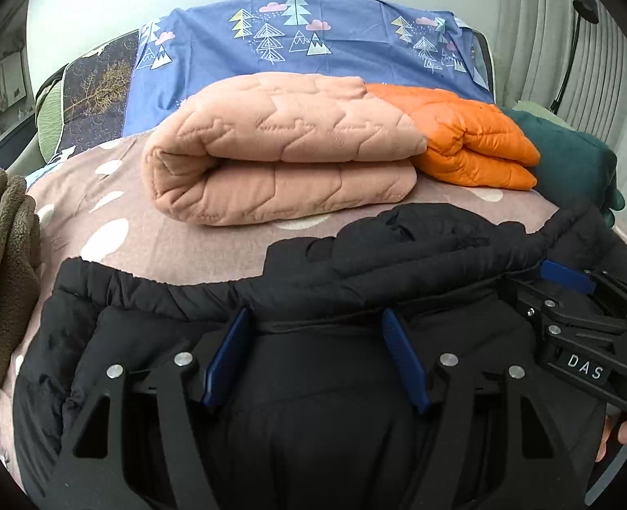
The segment joining the folded peach quilted garment near column 281, row 151 and the black quilted puffer jacket near column 415, row 248 has a length of 10.3 centimetres.
Between the black quilted puffer jacket near column 415, row 248 and the folded peach quilted garment near column 281, row 151, the one more in the foreground is the black quilted puffer jacket.
Of the two, the spot at pixel column 115, row 123 and the spot at pixel column 384, row 415, the farther is the spot at pixel column 115, row 123.
The segment joining the spot at pixel column 432, row 172 and the spot at pixel column 139, row 232 has a length of 28.5 centimetres.
